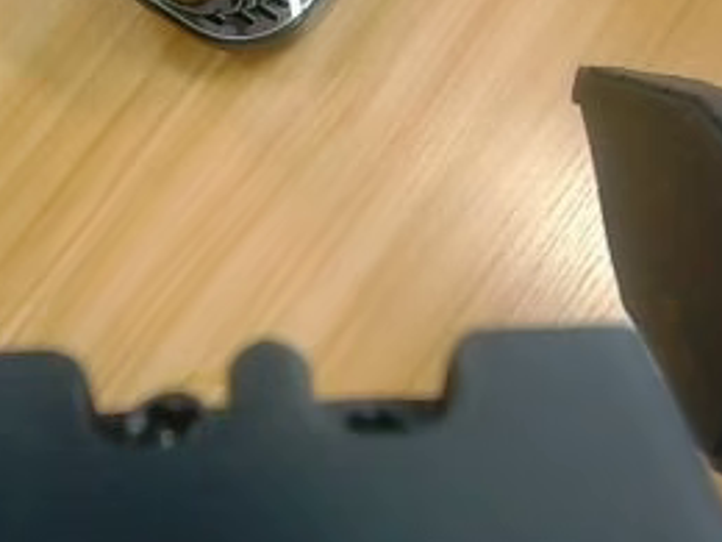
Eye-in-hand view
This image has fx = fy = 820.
Which is closer: pixel 317,148, pixel 404,498?
pixel 404,498

Tell me how far into the scene pixel 6,337 sits, measured from the camera. Measure in centimetres. Number only.
28.2

From this vantage point, how far off is pixel 501,18 (centimetres)? Number only.
31.0

Estimate the distance that separates pixel 584,195 and pixel 317,148. Measure in centimetres. Number only.
9.5

Depth reading at pixel 584,195 (centimetres)? Number only.
30.1

distance camera pixel 176,318
Measure in centimetres. Number only.
28.6

